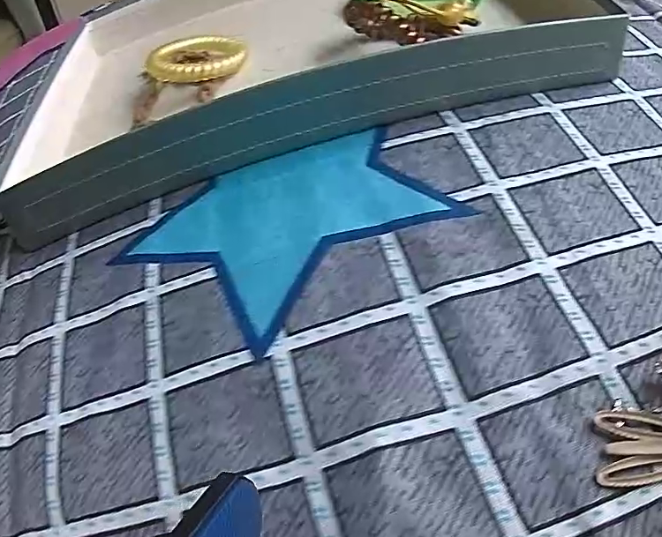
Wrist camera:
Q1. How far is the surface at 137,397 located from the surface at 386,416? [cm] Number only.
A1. 8.2

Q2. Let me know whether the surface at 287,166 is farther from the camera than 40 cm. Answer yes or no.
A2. no

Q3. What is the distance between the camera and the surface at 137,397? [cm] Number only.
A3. 16.5

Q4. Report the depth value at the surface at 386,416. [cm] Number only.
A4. 14.1

